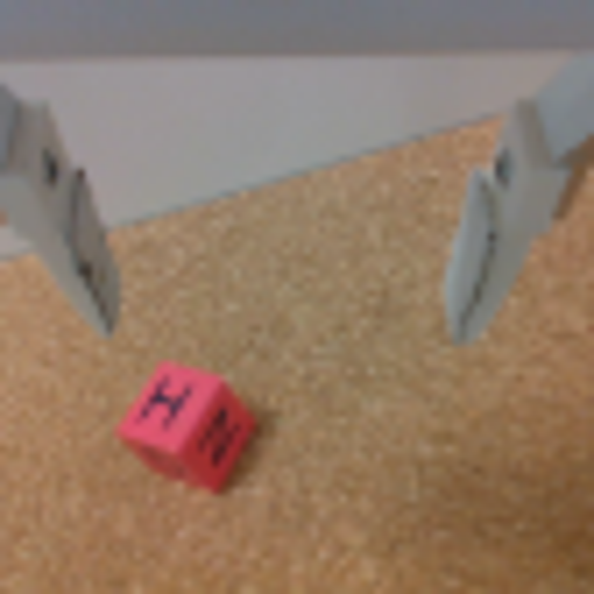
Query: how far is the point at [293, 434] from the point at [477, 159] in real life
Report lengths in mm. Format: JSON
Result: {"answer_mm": 170}
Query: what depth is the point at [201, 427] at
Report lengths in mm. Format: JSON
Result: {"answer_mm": 286}
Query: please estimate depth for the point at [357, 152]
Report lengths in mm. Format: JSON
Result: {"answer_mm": 410}
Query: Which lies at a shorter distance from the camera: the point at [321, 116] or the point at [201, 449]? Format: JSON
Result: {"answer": "point at [201, 449]"}
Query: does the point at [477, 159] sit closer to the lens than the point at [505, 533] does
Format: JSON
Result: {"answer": false}
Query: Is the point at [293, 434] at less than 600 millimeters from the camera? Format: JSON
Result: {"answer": true}
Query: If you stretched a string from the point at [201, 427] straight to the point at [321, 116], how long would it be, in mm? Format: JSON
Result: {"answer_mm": 197}
